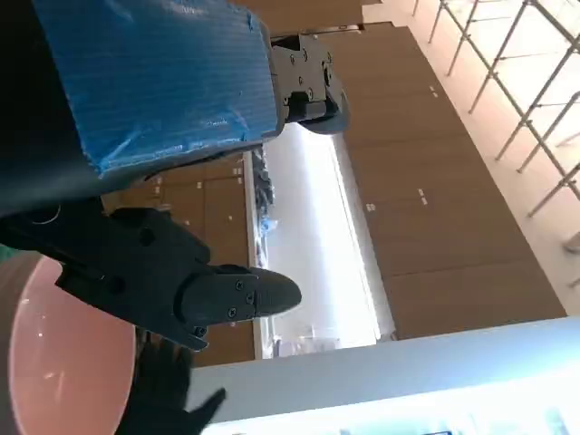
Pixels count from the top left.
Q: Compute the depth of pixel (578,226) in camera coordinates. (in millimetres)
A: ~2318 millimetres
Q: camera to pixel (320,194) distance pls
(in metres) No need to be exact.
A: ~2.52 metres
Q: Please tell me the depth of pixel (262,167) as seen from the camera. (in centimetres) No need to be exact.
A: ~262 centimetres
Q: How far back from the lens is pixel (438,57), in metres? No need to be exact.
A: ~3.45 metres
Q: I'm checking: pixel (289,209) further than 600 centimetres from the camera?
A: no
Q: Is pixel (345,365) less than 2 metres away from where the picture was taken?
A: yes
